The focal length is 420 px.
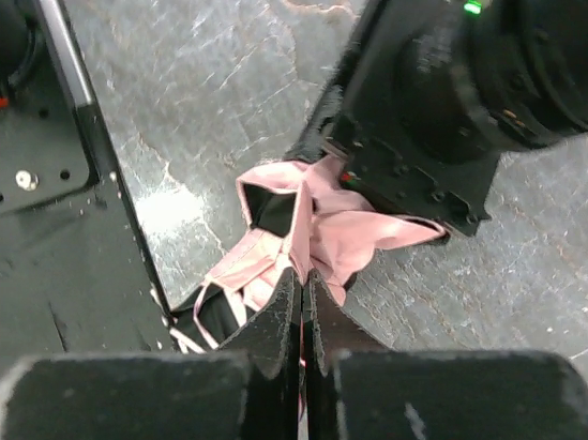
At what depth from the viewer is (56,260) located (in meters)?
0.255

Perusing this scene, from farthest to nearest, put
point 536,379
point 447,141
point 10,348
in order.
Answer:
point 10,348
point 447,141
point 536,379

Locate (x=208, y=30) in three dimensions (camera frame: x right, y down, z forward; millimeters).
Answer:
(-55, -122, 273)

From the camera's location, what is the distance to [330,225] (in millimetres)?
164

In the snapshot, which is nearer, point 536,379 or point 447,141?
point 536,379

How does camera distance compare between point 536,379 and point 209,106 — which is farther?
point 209,106

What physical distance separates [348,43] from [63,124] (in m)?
0.180

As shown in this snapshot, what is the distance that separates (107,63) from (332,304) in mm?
240

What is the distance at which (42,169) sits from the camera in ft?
0.830

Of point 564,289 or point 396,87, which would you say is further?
point 564,289

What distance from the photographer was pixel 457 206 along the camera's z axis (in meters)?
0.171

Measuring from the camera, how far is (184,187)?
26.3 cm

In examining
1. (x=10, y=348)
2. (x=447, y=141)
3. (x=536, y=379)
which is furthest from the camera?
(x=10, y=348)

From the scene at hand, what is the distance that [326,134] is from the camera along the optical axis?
0.513 feet

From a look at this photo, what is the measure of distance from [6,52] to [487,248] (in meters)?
0.307

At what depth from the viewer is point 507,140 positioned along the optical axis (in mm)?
132

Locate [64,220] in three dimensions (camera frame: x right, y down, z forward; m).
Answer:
(-0.139, 0.000, 0.258)

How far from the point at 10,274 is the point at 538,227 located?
0.328 meters

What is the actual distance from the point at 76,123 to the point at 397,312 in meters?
0.228

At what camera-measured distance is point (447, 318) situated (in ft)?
0.846

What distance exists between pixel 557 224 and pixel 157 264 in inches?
10.05

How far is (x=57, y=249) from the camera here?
10.07 inches

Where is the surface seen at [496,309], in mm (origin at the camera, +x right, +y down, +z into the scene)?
(128, 57, 259)
